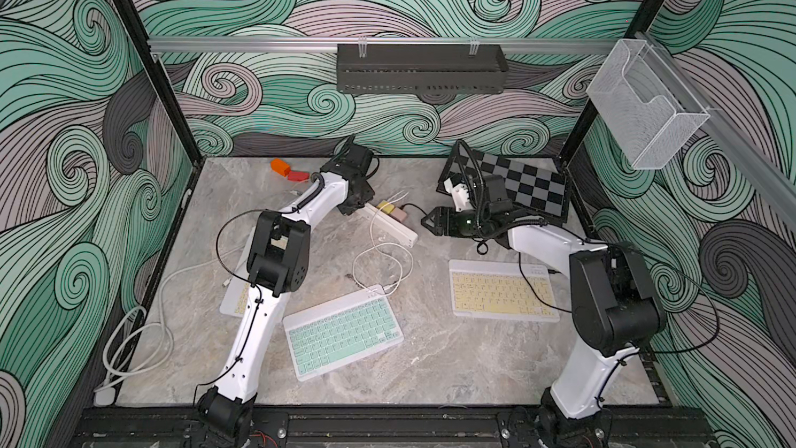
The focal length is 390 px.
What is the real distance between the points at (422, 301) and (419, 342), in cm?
9.7
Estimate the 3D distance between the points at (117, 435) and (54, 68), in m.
0.711
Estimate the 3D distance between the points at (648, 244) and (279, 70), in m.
1.025
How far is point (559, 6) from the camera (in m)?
0.919
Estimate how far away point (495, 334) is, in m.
0.881
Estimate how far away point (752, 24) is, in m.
0.677
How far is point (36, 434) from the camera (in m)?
0.668
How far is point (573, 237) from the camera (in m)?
0.588
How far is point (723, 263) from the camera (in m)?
0.738
